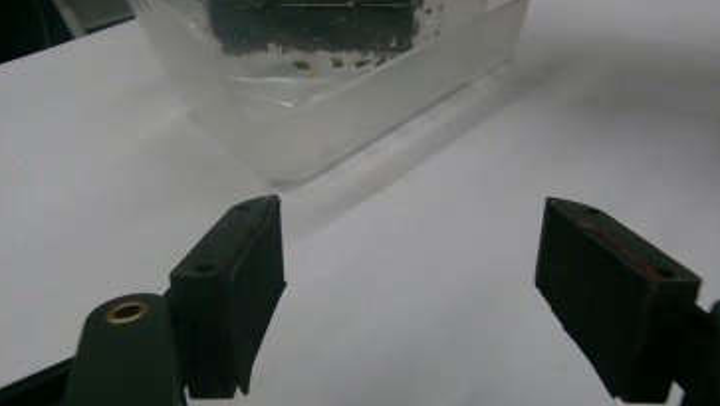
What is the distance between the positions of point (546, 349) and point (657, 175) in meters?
0.131

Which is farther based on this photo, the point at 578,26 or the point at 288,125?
the point at 578,26

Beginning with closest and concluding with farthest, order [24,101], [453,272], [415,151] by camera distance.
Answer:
[453,272] → [415,151] → [24,101]

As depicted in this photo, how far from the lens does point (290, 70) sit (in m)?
0.320

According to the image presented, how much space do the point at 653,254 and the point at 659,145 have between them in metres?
0.218

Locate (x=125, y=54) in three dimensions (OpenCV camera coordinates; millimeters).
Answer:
(-197, -125, 364)

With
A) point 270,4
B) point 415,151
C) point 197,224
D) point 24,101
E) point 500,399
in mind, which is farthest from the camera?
point 24,101

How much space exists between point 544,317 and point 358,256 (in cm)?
8.6

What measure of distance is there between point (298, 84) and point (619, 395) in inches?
10.92

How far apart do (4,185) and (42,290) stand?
0.096m

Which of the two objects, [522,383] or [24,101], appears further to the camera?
[24,101]

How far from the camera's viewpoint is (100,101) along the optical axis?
314mm

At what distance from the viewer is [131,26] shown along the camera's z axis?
401 millimetres

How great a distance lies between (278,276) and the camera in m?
0.103

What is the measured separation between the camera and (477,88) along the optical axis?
0.971 feet

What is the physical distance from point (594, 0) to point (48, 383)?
0.458 meters

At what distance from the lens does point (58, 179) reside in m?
0.258

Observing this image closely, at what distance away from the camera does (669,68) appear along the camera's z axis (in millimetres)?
300

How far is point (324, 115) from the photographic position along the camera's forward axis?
0.701ft

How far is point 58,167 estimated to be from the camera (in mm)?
266

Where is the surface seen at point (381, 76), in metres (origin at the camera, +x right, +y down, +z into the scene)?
(0.012, -0.067, 0.225)

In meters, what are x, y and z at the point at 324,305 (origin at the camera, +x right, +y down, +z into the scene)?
(-0.015, 0.045, 0.189)

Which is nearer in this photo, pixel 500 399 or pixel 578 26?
pixel 500 399
